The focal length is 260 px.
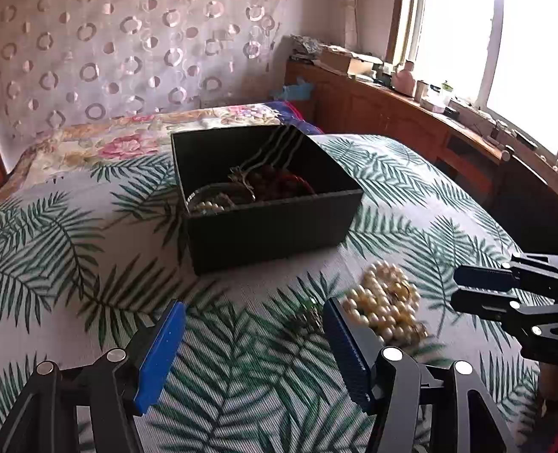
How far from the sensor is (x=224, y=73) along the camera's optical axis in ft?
5.826

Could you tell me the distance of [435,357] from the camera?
5.89 inches

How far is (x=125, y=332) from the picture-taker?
0.134 metres

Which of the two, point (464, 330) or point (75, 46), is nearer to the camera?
point (464, 330)

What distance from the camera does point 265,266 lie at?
0.193 meters

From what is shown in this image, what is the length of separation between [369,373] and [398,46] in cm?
216.7

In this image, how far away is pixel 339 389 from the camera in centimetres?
13.1

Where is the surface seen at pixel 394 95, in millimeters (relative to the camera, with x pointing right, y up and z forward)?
(686, 762, 1289)

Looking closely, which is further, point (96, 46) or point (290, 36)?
point (290, 36)

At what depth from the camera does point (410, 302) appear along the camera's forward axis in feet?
0.578

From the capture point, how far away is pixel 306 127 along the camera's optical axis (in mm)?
1218

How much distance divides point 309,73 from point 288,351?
2.076 meters

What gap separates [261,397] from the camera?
0.122m

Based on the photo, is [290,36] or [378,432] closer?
[378,432]

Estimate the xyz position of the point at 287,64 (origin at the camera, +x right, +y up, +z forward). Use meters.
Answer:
(0.102, 1.405, 1.959)

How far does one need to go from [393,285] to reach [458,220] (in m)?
0.198

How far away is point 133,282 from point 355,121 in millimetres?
1695
